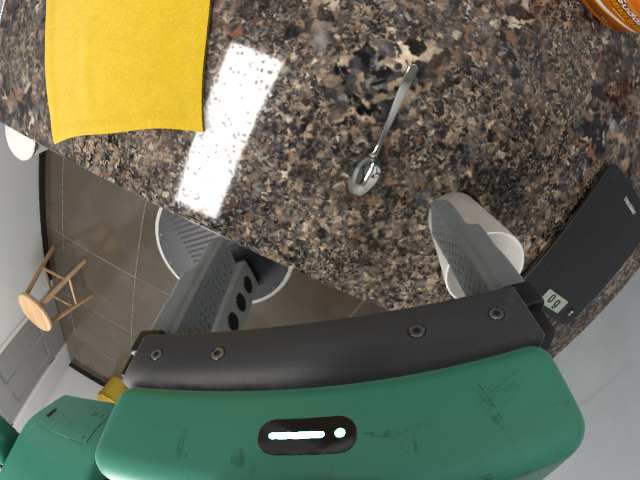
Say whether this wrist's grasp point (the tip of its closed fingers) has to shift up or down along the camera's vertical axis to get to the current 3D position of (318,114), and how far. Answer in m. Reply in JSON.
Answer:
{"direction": "up", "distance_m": 0.115}

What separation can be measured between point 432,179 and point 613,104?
0.260m

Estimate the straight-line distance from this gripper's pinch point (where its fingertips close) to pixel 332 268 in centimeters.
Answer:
20.2

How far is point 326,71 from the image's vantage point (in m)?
0.254

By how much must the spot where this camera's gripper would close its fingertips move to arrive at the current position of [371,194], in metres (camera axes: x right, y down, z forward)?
(0.048, -0.044, 0.148)

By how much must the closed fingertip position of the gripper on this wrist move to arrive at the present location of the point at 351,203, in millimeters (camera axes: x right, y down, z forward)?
(28, -35, 155)

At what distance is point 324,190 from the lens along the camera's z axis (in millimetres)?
314

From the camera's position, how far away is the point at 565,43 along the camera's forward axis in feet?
0.671

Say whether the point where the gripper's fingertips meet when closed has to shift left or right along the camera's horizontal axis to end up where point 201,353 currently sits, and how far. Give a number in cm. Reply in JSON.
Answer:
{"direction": "left", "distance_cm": 3.6}

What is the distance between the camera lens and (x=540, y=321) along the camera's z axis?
0.243 feet

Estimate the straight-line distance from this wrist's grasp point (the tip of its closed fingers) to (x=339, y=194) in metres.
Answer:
0.158

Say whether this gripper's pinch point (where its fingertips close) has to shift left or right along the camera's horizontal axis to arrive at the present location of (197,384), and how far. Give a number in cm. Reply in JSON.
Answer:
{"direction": "left", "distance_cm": 3.4}

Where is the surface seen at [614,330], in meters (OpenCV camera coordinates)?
(1.216, 0.374, 0.840)

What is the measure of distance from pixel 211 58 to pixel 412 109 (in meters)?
0.197

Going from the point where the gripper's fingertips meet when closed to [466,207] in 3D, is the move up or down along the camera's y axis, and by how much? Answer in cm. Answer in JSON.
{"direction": "up", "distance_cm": 2.7}

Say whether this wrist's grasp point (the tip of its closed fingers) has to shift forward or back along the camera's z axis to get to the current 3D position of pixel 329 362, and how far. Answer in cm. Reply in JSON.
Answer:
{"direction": "back", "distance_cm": 9.8}

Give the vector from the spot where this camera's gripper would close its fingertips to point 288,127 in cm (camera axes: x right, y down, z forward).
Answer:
(-3.4, -10.5, 11.8)

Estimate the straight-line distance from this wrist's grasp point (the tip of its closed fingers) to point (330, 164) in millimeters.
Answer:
153

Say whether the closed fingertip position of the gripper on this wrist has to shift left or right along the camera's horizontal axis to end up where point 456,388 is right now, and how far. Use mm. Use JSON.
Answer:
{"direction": "right", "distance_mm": 22}

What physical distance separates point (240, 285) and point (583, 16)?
110.0 cm
